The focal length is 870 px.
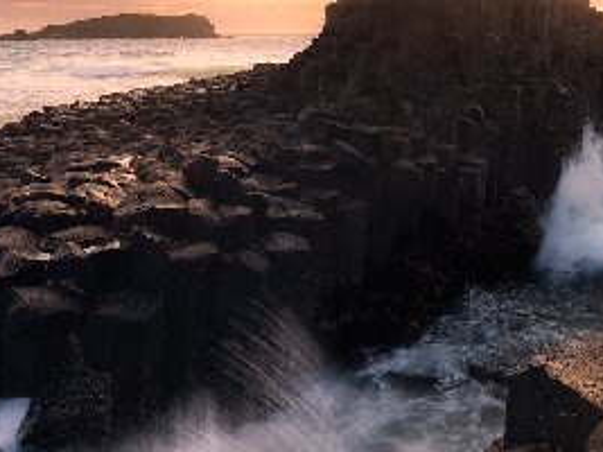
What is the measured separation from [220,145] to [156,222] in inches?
109

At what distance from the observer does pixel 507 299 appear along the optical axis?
30.3 ft

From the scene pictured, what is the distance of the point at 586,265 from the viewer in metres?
10.2

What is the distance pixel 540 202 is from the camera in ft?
38.3

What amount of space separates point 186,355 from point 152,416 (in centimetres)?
56

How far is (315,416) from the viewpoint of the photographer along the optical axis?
675cm

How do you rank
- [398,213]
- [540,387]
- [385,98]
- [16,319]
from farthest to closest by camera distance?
[385,98] → [398,213] → [16,319] → [540,387]

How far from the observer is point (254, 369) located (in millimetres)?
6958

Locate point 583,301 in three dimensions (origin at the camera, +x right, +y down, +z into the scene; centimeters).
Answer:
(301, 81, 902)

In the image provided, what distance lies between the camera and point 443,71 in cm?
1236

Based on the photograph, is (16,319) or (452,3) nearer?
(16,319)

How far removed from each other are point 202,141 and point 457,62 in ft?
13.8

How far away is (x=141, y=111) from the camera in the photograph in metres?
13.4

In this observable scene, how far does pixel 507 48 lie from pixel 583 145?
2.03 m

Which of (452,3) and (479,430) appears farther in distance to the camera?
(452,3)

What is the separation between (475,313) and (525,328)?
72 centimetres

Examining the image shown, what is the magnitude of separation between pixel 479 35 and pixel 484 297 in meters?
5.09

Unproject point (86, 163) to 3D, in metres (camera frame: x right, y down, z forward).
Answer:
(-2.09, -0.61, 9.05)

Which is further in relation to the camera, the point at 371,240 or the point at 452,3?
the point at 452,3

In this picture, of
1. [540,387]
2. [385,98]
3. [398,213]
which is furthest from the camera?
[385,98]

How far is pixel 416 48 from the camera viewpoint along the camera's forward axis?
40.8 feet

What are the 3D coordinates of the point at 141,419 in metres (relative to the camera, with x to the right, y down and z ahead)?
(-1.10, 1.35, 6.32)

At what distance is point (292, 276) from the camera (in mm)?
7351
